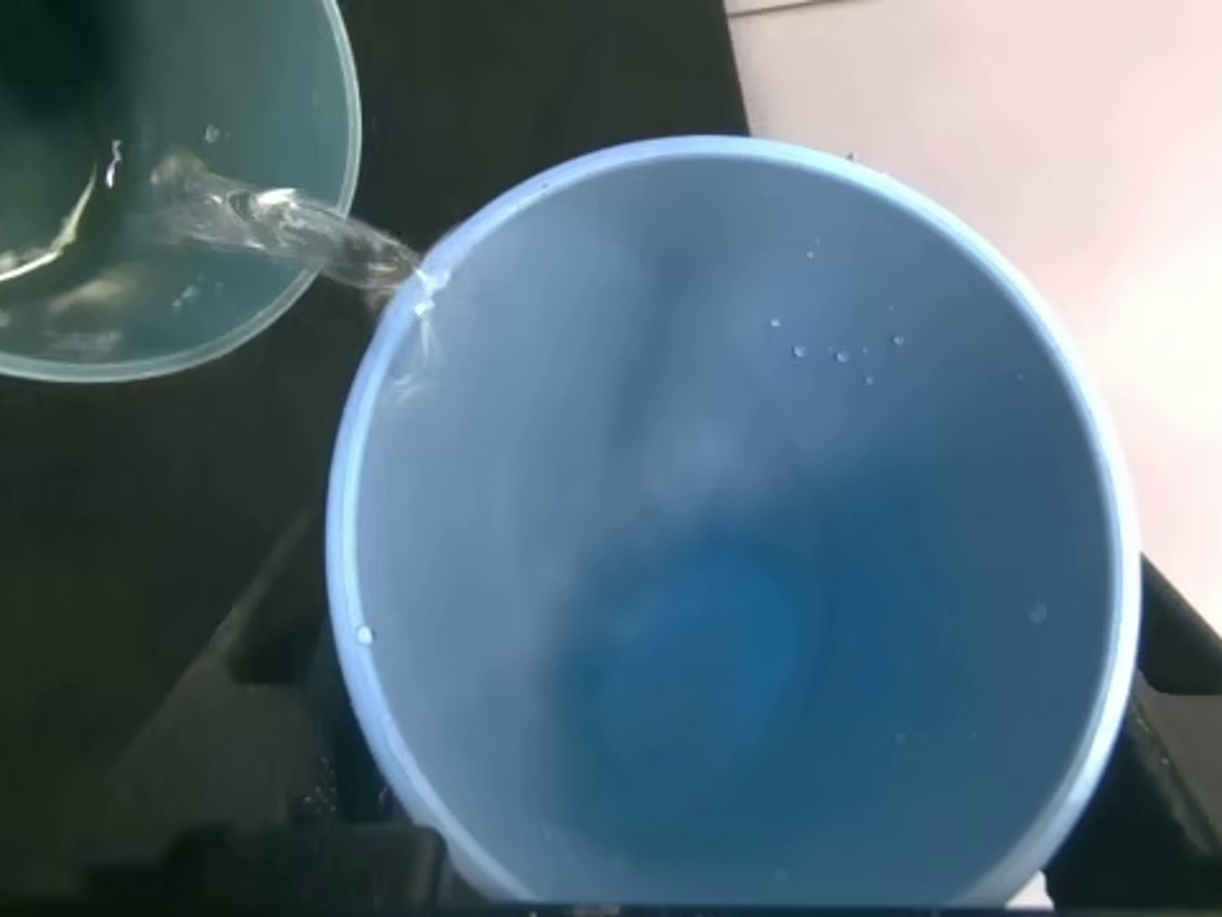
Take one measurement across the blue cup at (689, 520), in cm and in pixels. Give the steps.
Actual span ≈ 7.2 cm
Opposite edges: (327, 520), (1129, 520)
Span in the image = 1129 − 327 = 802 px
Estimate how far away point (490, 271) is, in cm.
8.3
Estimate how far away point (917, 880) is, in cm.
7.8
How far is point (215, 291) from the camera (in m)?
0.128
